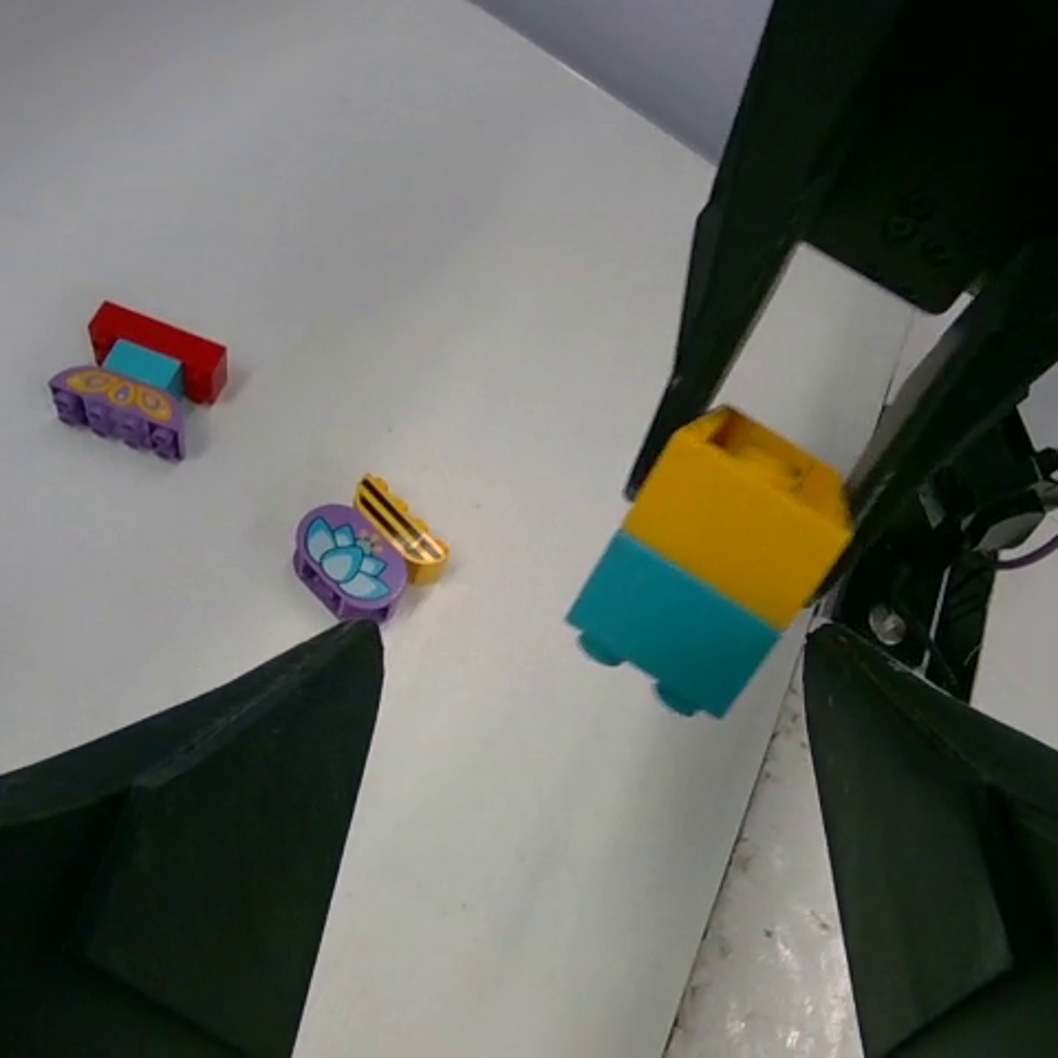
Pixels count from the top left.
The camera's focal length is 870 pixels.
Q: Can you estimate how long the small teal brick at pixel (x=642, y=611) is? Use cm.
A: 3.0 cm.
